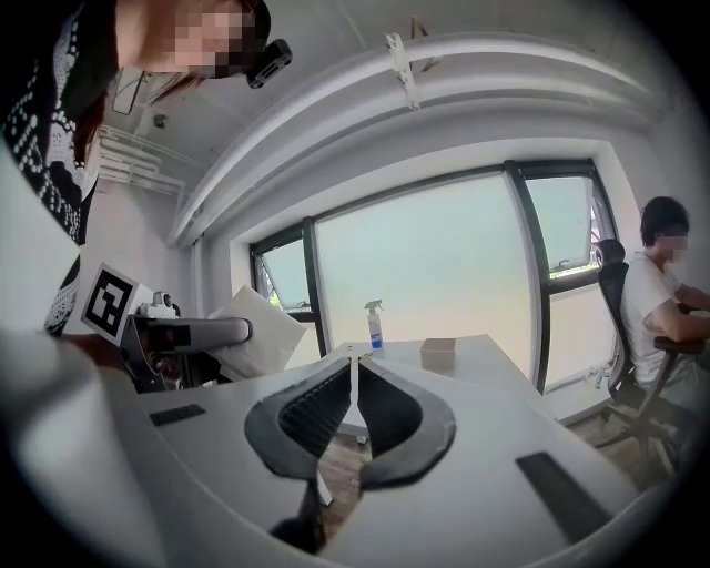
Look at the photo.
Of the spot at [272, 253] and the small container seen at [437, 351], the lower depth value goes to the small container seen at [437, 351].
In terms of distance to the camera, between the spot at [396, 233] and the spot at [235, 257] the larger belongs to the spot at [235, 257].
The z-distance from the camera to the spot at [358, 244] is 133 centimeters.
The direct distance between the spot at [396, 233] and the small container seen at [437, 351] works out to 91 centimeters.
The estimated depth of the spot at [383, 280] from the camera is 125 centimeters.
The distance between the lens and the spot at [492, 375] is 38 centimeters.
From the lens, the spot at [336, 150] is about 97 centimeters away.
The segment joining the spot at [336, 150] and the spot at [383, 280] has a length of 99 centimeters.
